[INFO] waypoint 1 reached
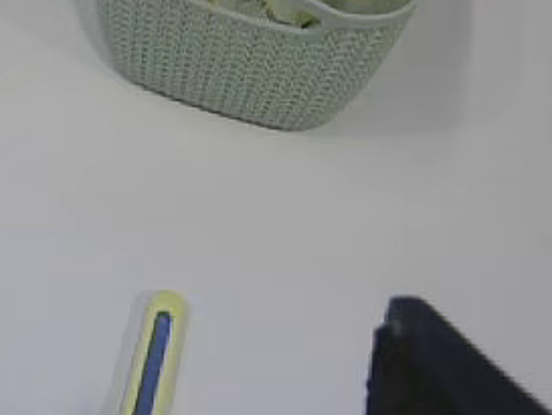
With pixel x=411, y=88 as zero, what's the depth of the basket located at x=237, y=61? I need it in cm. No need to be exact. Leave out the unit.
-9
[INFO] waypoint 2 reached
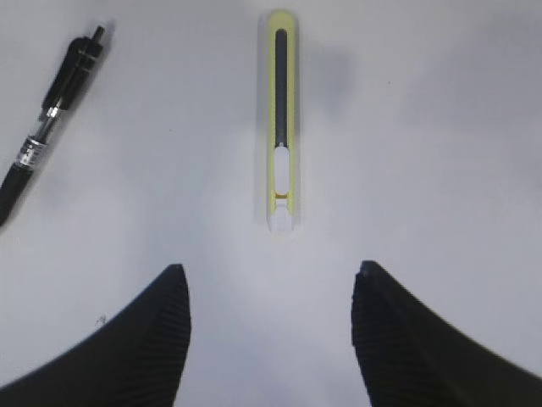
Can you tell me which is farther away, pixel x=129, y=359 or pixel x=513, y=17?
pixel x=513, y=17
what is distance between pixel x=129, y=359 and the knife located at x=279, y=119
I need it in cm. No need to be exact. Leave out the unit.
18
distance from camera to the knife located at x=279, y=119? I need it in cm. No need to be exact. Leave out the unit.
24
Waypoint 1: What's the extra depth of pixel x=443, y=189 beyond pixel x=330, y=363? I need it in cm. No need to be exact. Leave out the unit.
7
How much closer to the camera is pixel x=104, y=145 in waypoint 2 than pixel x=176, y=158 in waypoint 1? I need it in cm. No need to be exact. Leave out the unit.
21
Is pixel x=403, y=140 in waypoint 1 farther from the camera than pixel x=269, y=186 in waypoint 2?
Yes
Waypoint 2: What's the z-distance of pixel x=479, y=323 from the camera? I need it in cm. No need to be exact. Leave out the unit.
27
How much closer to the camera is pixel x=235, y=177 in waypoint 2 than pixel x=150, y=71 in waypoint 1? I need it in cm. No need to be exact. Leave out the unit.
21
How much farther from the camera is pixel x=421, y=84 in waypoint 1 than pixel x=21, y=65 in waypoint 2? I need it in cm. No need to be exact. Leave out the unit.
29
